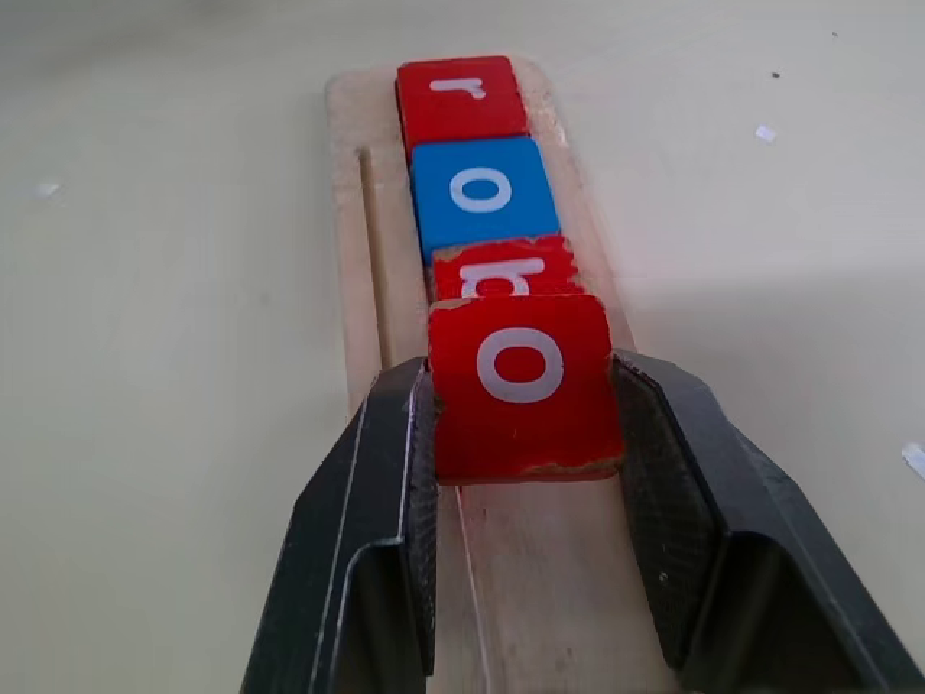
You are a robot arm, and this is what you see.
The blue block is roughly 0.03m across.
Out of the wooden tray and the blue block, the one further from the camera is the blue block.
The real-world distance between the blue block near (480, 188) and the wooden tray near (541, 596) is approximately 0.09m.
